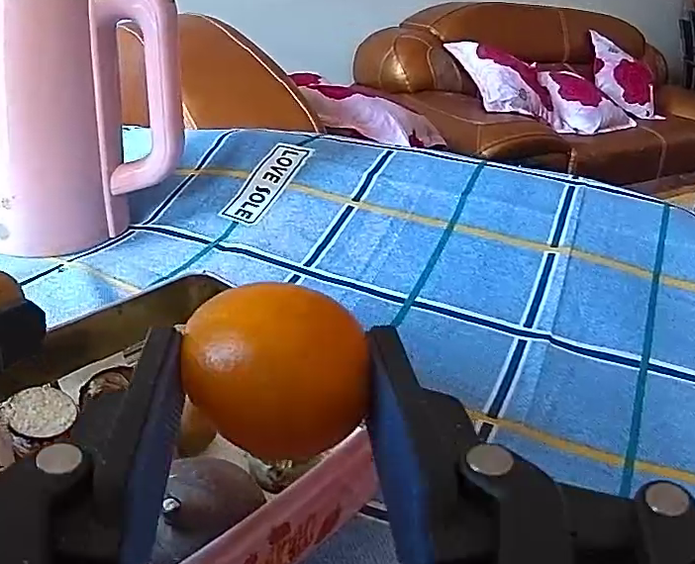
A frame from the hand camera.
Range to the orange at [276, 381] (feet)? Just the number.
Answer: 0.3
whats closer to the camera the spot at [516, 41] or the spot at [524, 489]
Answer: spot at [524, 489]
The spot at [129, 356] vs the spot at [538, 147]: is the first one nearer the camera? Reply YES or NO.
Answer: YES
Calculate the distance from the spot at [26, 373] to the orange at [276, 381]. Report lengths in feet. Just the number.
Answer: 0.7
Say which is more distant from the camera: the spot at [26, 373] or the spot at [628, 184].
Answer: spot at [628, 184]
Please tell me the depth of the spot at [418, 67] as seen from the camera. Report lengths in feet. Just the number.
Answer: 7.8
